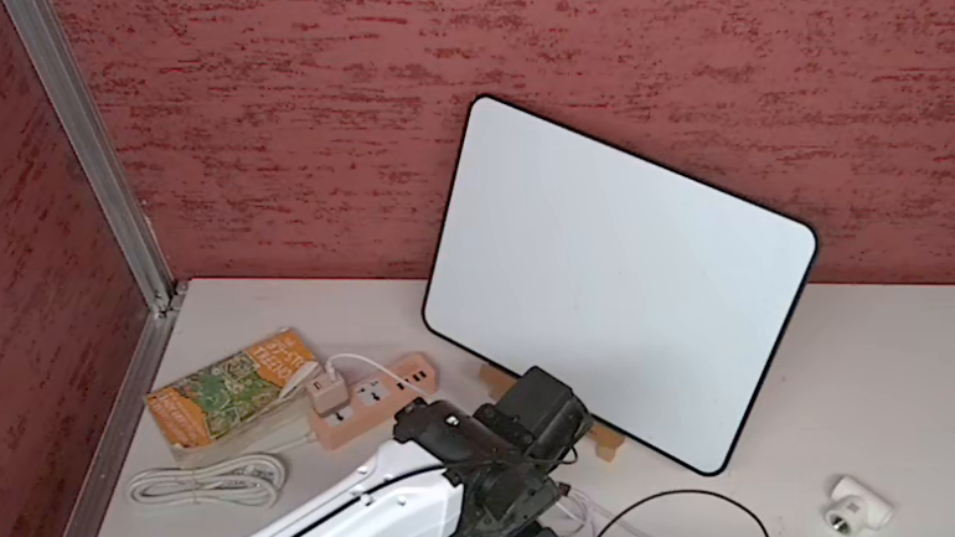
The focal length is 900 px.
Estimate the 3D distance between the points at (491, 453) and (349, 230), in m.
0.690
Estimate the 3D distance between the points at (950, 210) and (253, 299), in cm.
93.9
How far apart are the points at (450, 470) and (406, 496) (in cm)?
3.6
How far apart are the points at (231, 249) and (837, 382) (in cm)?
82.4
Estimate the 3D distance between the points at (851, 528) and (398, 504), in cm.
60.5
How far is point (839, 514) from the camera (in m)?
0.979
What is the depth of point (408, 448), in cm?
58.4
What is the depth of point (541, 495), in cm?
77.4
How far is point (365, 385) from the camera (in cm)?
108.5
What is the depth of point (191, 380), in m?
1.101
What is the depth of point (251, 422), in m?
1.041
